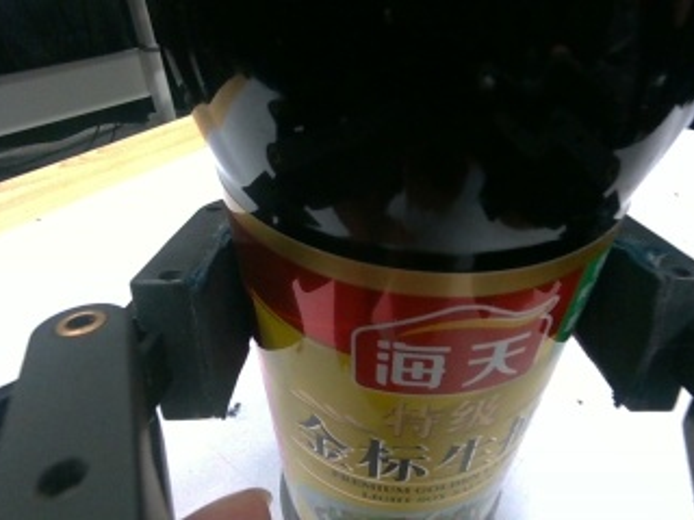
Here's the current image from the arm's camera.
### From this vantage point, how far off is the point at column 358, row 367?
7 cm

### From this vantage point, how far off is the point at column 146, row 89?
201 cm

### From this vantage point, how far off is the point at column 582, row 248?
6 cm

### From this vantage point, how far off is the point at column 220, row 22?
5 cm

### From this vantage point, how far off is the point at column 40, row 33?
155 cm

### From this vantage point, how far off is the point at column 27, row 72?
153 cm

